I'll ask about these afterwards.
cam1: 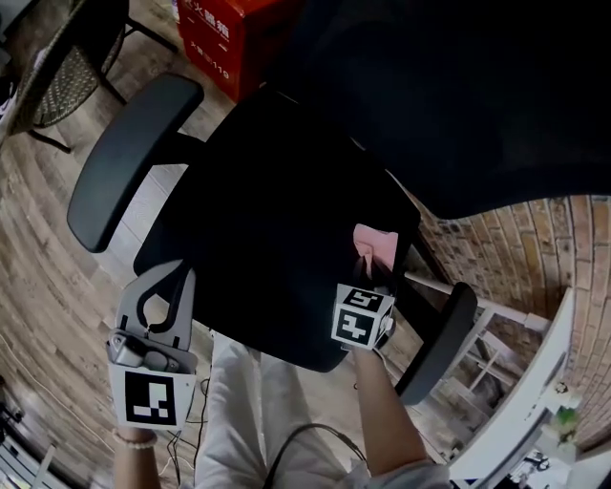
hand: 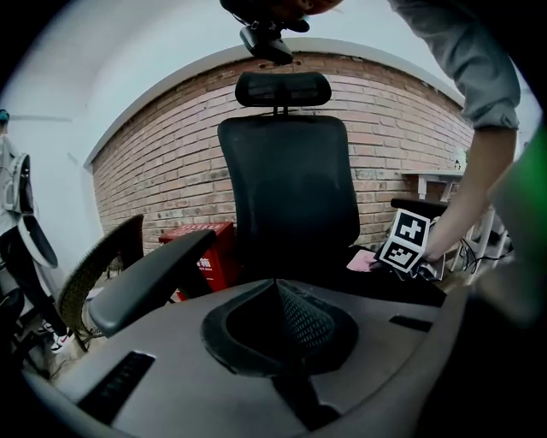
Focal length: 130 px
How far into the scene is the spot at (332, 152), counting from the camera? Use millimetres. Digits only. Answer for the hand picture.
454
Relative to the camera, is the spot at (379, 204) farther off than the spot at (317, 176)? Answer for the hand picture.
yes
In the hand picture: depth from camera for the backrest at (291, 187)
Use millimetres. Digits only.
434
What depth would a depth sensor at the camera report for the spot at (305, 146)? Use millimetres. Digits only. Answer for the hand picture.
451
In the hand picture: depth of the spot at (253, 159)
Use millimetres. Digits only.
429
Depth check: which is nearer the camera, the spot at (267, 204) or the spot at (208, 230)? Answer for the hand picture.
spot at (208, 230)
